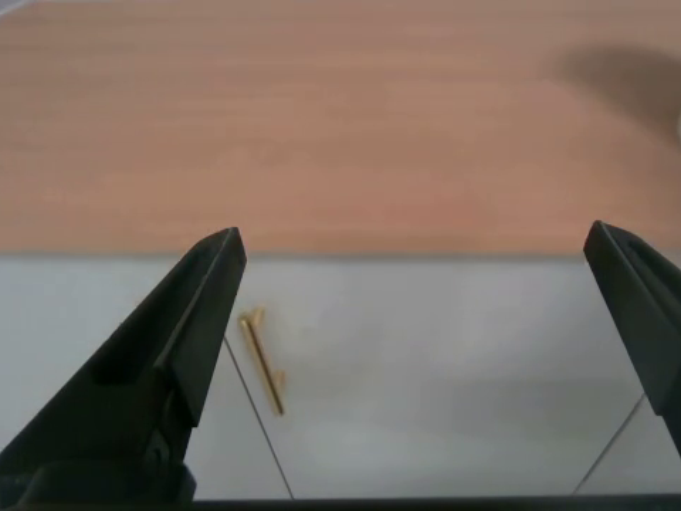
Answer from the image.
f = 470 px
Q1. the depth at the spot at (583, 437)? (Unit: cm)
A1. 49.8 cm

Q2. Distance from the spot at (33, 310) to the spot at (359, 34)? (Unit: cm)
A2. 46.9 cm

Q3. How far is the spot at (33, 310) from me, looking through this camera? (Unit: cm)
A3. 37.2 cm

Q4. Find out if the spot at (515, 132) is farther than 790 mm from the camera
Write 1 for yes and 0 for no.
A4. 0

